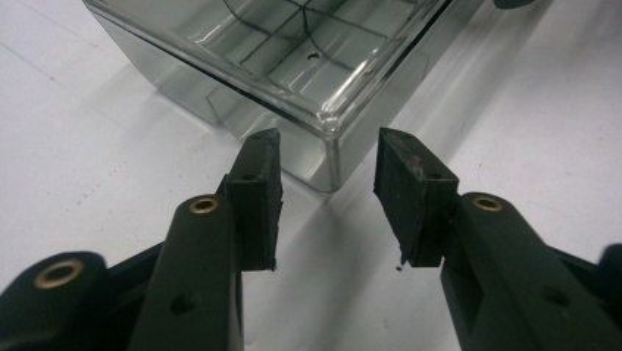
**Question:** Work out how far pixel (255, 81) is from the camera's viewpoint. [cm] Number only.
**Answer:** 9.5

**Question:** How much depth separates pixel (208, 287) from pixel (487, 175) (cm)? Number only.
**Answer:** 7.5

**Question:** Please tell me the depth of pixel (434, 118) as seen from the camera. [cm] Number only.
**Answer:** 13.9

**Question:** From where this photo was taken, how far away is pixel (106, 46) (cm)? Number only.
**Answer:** 18.9

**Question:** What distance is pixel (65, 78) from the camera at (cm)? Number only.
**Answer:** 17.9

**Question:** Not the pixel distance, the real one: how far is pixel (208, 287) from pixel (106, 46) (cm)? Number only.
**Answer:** 19.9

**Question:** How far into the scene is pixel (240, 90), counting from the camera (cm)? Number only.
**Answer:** 9.7

